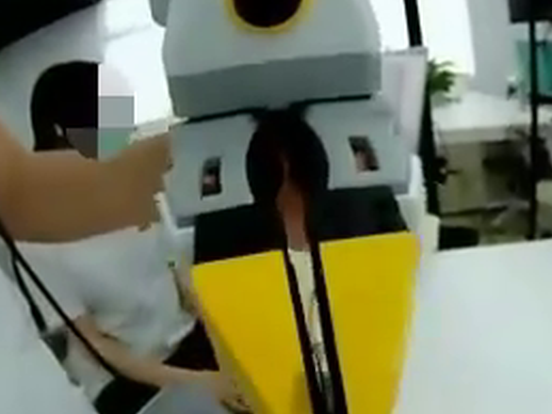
| estimated depth of the spot at pixel (x=444, y=365) | 18.7 inches. |
| estimated depth of the spot at pixel (x=154, y=71) | 178.5 inches. |
| estimated depth of the spot at pixel (x=241, y=272) | 4.6 inches. |
